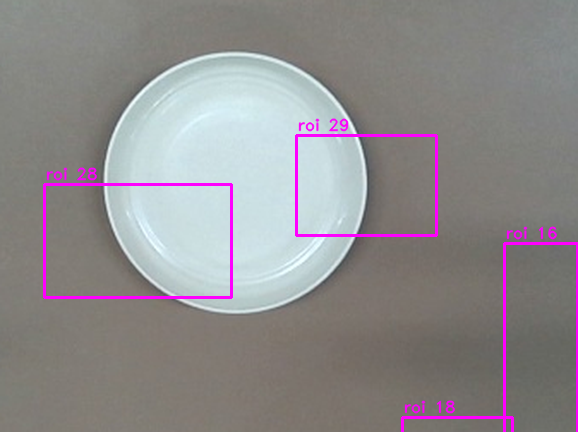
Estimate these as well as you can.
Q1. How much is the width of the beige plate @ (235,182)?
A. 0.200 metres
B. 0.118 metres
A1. A.

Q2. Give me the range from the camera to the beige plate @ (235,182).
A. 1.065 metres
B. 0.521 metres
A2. B.

